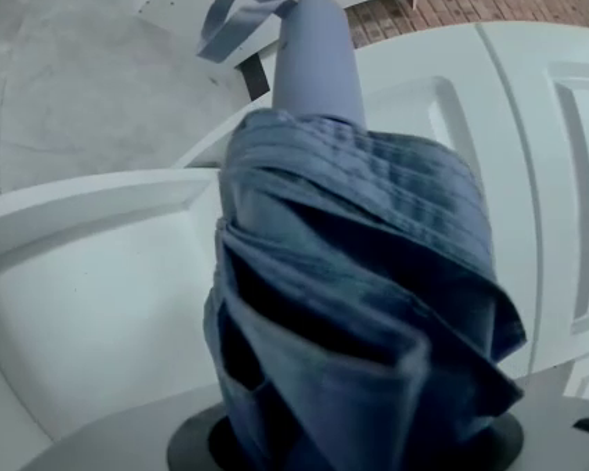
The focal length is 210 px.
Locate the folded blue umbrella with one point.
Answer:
[349, 279]

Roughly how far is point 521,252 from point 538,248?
0.018 meters

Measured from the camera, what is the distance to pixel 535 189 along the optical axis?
0.100 metres

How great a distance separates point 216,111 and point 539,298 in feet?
2.806

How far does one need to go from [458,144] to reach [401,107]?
53 mm

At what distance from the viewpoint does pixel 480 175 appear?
0.400 feet

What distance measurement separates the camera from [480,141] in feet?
0.385

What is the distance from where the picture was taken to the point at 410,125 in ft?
0.458

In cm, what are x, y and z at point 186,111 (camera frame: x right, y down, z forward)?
(-31.2, -34.8, 55.7)

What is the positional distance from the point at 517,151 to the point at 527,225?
6.2cm

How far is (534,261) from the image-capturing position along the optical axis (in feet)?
0.349

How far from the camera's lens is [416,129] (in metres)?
0.139

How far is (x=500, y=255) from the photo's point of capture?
0.122 metres

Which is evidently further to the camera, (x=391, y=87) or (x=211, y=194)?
(x=211, y=194)

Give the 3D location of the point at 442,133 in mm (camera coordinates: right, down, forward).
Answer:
(107, -84, 130)

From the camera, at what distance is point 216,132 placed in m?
0.247
